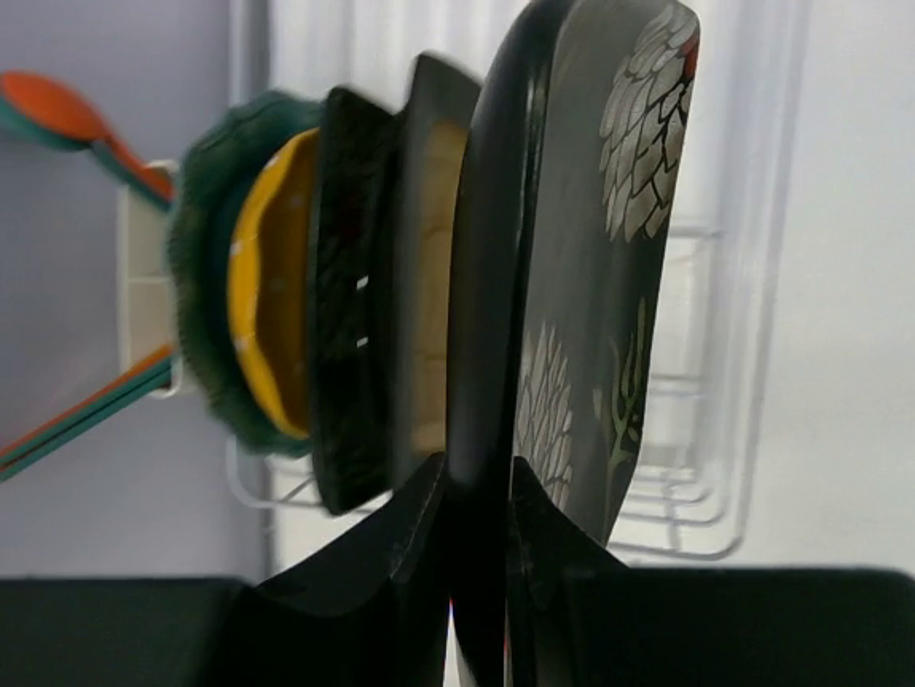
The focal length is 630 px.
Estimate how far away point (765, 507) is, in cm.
43.8
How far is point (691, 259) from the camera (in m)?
0.429
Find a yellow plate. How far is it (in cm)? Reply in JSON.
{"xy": [271, 231], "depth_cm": 28.7}
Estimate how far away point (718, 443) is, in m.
0.440
